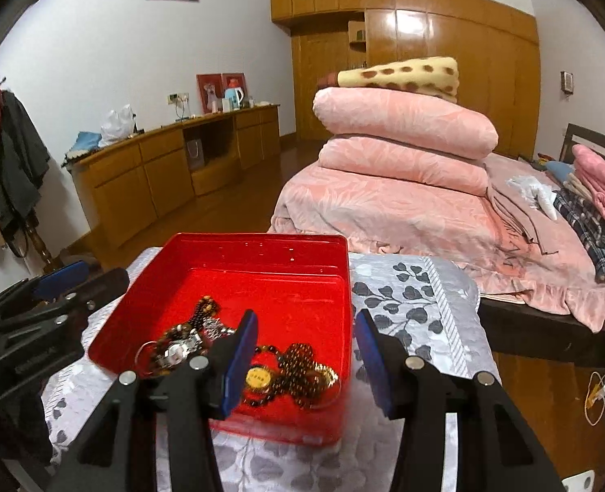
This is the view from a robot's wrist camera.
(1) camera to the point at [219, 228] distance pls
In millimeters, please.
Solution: 1460 mm
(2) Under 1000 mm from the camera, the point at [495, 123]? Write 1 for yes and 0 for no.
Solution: 0
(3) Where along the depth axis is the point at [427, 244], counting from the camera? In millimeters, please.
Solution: 631 mm
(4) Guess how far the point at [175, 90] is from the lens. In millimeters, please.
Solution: 1729 mm
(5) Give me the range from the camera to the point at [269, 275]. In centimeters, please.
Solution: 35.1 cm
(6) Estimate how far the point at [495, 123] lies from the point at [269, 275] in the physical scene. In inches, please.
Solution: 129.6 in
